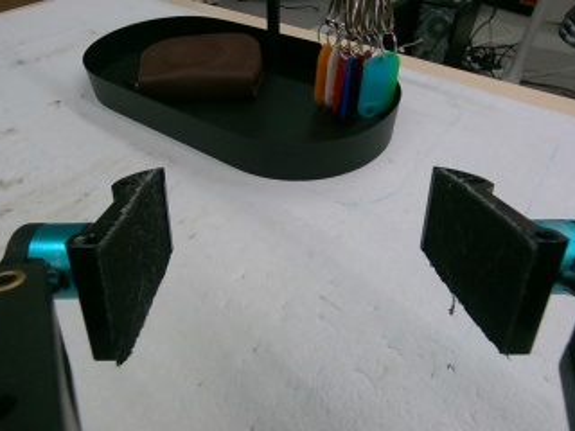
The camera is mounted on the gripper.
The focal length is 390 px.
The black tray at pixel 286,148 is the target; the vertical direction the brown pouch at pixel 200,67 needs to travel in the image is down.
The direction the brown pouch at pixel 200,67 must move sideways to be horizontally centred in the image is right.
